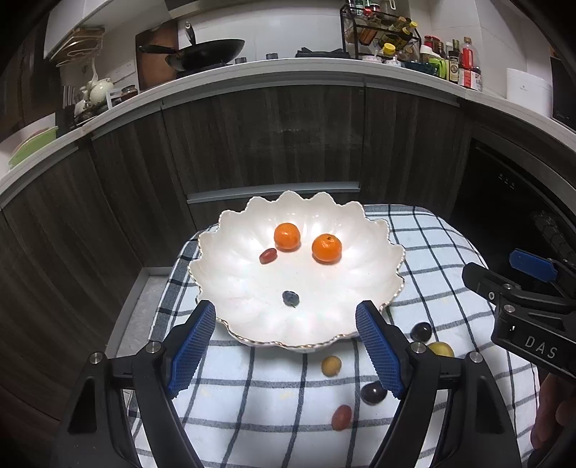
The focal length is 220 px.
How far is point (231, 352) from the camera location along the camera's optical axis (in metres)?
0.243

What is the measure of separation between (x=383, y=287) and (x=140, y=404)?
0.273 meters

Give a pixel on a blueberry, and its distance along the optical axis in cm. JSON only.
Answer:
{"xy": [289, 298], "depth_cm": 27.7}

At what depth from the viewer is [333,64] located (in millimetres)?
416

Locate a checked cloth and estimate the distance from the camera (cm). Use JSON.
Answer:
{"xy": [251, 403], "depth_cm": 19.4}

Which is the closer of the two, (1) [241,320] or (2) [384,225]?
(1) [241,320]

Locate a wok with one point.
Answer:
[208, 54]

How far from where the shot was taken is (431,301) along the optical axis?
0.269 metres

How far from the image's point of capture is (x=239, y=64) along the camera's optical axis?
415mm

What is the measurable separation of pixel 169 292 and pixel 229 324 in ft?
0.496

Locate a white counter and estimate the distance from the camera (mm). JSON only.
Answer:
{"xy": [288, 70], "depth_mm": 434}

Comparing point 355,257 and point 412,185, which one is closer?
point 355,257

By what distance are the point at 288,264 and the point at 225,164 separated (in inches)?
17.47

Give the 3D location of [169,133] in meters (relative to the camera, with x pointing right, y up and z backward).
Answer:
(-0.359, 0.344, -0.550)

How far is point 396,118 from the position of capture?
517 millimetres

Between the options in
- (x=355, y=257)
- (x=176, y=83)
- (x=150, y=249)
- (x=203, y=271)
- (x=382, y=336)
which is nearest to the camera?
(x=382, y=336)

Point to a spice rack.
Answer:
(381, 32)

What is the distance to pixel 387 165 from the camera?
622mm

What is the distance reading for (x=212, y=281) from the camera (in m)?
0.284

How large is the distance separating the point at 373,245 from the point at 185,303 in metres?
0.299

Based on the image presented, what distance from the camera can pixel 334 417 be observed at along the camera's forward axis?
0.167m

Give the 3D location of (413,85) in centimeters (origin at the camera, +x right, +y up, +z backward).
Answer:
(37.5, 46.7, -43.9)

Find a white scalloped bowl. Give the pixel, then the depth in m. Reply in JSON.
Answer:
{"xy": [230, 273], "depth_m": 0.324}
